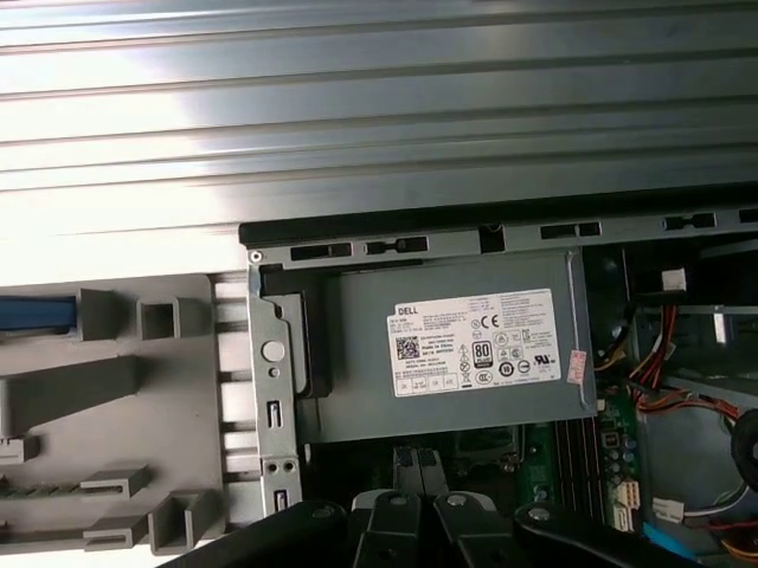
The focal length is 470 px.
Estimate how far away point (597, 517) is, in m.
0.349
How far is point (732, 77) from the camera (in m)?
0.379
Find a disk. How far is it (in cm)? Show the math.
Location: (33, 312)
Edges: (38, 297), (38, 330)
Size in the image = 330 − 297 = 33 px
Physical size ≈ 2.1 cm
Depth = focal length × physical size / size in the image = 470 × 2.1 / 33 = 29.9 cm
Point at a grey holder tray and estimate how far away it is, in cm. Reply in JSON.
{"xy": [178, 414], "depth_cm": 36.4}
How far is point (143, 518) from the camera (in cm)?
35.4
